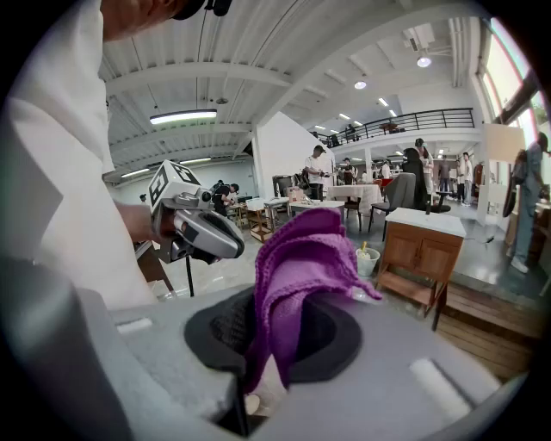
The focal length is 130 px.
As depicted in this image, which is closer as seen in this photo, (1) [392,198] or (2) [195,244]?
(2) [195,244]

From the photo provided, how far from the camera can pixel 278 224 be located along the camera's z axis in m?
3.42

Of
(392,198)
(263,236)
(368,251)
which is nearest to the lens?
(392,198)

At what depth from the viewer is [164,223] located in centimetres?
15.7

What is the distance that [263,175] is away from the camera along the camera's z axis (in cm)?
337.7

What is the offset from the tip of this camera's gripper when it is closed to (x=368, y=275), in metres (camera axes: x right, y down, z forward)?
(1.151, 0.655, 1.242)

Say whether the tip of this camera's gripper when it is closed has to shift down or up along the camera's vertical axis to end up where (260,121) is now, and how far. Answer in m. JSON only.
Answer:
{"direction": "up", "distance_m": 2.453}

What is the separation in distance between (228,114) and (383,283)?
417.2 centimetres

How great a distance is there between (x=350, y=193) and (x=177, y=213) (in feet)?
6.97

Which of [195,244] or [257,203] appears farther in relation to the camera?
[257,203]

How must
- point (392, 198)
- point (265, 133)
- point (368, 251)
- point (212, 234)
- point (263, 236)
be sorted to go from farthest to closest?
1. point (265, 133)
2. point (263, 236)
3. point (368, 251)
4. point (392, 198)
5. point (212, 234)

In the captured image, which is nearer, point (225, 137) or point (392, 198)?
point (392, 198)

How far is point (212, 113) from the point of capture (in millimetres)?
1918

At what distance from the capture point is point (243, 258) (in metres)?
2.12

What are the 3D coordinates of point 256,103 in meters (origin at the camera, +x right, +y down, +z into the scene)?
(-0.432, -2.560, 2.321)

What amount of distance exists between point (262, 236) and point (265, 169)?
187.1cm

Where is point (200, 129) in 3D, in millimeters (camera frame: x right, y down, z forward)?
(-1977, -2309, 2694)

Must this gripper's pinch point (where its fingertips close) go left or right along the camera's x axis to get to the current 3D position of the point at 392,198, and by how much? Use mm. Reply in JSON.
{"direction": "right", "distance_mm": 1313}

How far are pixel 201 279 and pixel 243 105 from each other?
3.50 meters

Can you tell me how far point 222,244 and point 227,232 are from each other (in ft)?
0.09

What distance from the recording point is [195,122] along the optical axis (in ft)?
8.27

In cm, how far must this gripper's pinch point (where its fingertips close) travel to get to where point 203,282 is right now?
200.3

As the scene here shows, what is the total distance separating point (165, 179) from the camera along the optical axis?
15.2cm

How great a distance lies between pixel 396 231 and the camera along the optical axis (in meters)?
0.83

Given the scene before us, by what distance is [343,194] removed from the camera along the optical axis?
1.92 meters

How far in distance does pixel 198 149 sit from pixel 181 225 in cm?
561.9

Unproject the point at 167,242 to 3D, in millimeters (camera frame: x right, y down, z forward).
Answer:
(-163, 36, 160)
